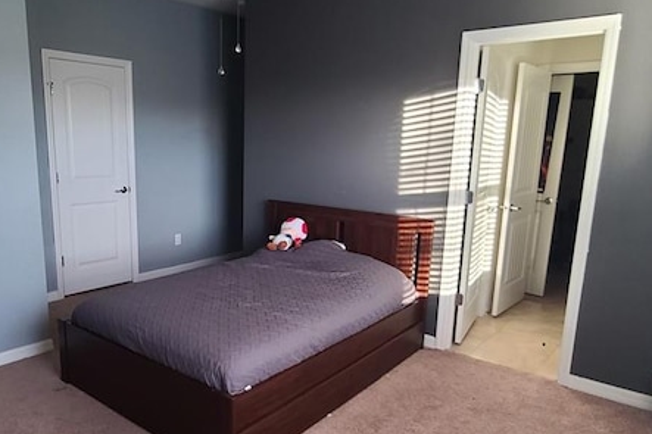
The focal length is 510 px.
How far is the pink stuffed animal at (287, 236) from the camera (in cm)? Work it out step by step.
Opposite edges: (300, 217), (271, 251)
Actual size ≈ 33.6 cm
Apparent size = √((300 - 271)² + (251 - 217)²) = 45 px
Distance from the camera = focal length · actual size / apparent size = 510 · 33.6 / 45 = 380.8 cm
